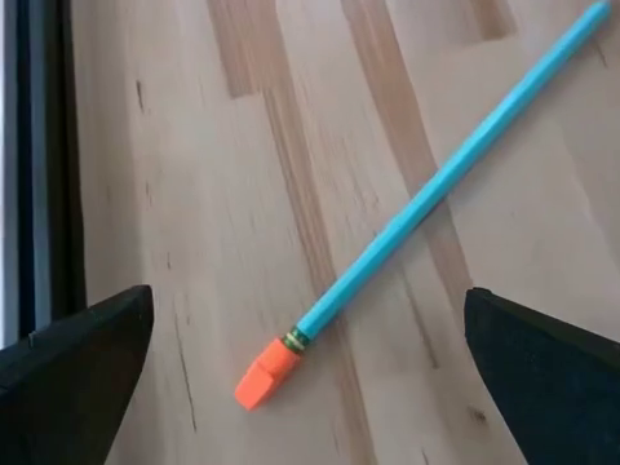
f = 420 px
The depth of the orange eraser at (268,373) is 5 in.
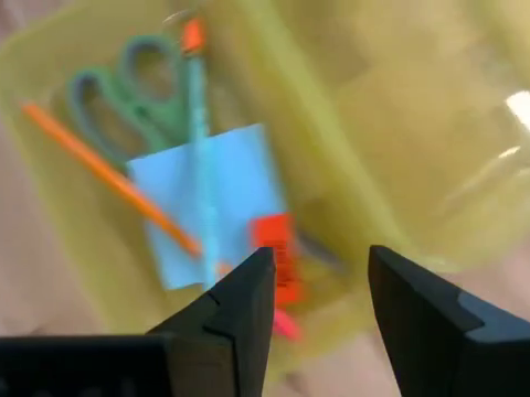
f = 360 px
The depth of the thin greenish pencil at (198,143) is 8 in.
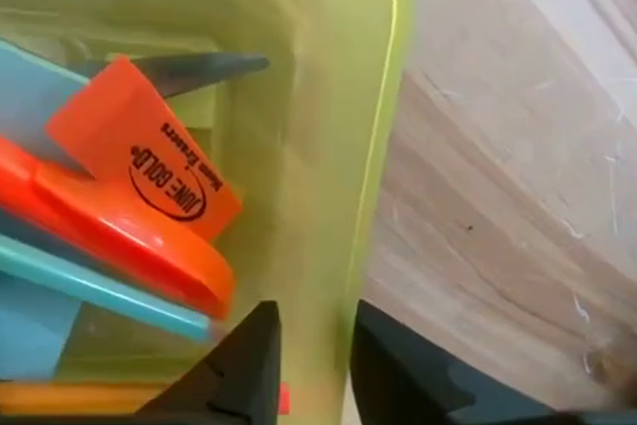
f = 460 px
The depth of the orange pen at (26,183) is 3 in.
